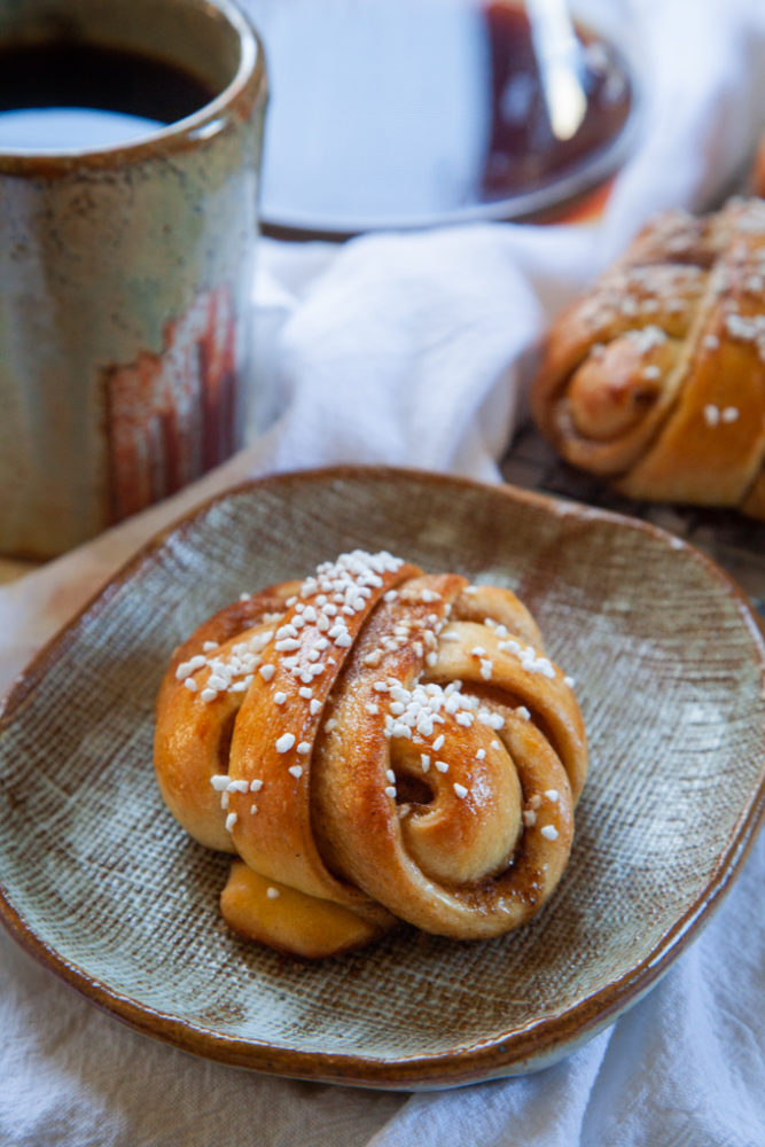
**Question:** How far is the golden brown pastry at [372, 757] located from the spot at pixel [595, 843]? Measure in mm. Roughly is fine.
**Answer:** approximately 64 millimeters

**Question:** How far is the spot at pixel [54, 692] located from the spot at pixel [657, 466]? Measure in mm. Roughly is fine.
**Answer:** approximately 176 millimeters

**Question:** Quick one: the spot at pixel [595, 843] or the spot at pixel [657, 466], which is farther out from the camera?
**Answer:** the spot at pixel [657, 466]

